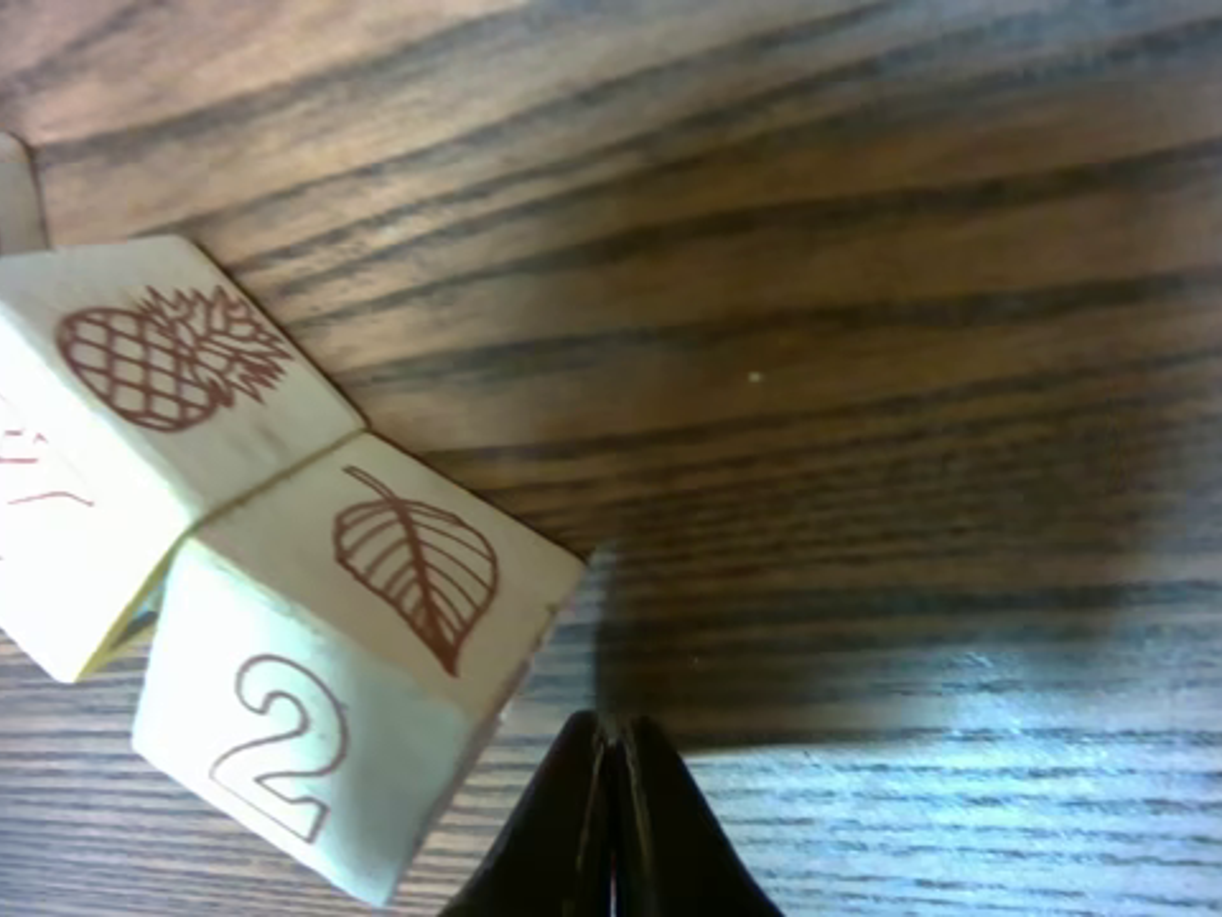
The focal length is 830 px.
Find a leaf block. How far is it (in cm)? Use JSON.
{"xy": [352, 666], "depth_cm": 6.9}
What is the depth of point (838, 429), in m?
0.080
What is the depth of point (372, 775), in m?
0.071
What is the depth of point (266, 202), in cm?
9.0
